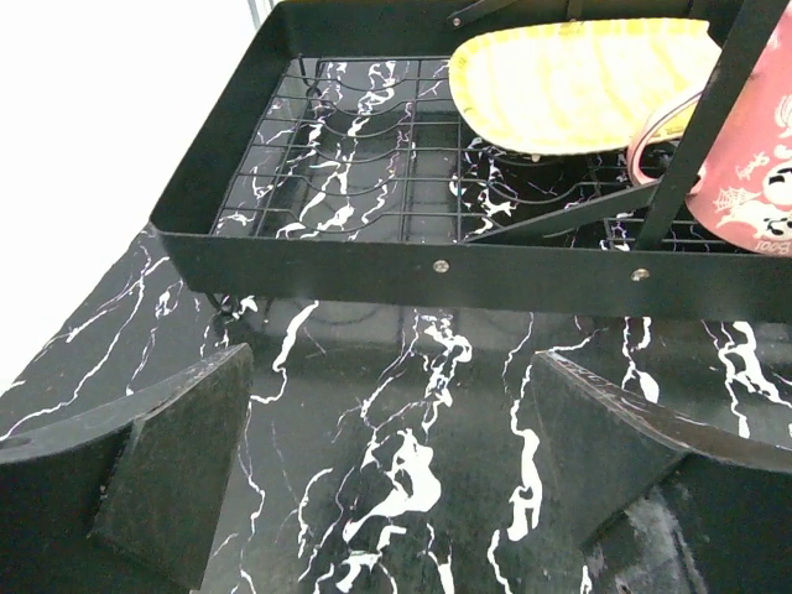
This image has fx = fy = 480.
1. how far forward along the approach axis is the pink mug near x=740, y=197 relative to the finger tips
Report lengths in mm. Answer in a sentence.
The axial distance from the jaws to the pink mug near x=740, y=197 is 128 millimetres.
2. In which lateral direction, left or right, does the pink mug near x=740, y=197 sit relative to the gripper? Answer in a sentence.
Relative to my fingers, the pink mug near x=740, y=197 is on my right.
